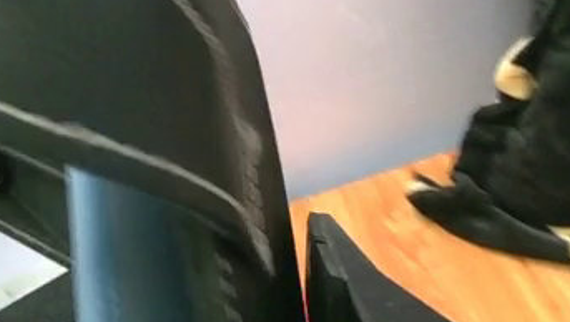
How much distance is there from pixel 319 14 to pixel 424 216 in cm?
21.9

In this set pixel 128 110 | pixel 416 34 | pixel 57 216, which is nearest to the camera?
pixel 128 110

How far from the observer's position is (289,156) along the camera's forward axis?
0.764 meters

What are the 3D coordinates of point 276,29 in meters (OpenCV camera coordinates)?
(-0.009, -0.126, 0.677)

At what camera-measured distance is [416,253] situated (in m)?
0.668

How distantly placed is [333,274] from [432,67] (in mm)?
653

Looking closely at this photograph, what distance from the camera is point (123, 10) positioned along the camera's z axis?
72 millimetres

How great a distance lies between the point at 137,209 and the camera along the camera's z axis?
7.5cm

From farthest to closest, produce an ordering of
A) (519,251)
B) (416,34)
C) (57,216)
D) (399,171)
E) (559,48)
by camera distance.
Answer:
1. (399,171)
2. (416,34)
3. (519,251)
4. (559,48)
5. (57,216)

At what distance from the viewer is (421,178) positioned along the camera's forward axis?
2.357 feet

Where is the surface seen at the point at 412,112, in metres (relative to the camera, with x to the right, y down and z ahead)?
(0.135, -0.053, 0.762)

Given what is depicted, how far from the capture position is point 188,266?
0.076m

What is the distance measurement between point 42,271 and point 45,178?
622 millimetres

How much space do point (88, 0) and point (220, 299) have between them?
34mm

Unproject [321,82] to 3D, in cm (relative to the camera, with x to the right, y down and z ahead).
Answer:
(3.6, -8.0, 72.0)

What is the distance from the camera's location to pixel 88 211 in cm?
7.6

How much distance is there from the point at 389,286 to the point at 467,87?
2.246 ft

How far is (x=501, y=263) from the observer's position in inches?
24.94

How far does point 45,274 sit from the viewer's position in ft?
2.565

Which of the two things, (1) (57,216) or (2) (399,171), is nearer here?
(1) (57,216)

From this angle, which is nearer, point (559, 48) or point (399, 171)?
point (559, 48)
